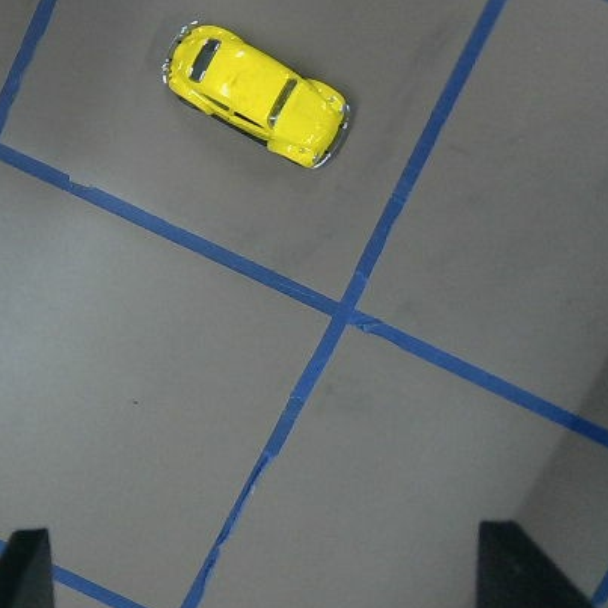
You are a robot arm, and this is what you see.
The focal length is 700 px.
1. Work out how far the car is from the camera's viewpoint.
Somewhere near 397 mm.
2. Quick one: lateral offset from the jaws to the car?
8 mm to the left or so.
